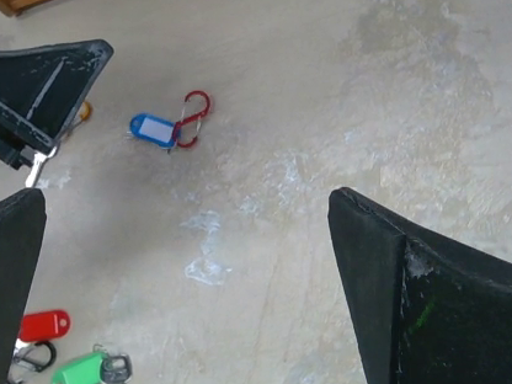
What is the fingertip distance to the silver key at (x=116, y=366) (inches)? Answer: 11.0
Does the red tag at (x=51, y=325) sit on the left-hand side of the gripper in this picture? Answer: Yep.
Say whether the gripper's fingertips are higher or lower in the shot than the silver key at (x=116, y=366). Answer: Higher.
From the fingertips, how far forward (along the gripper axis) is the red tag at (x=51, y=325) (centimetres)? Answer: 5.3
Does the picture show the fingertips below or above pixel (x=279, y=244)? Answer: Above.
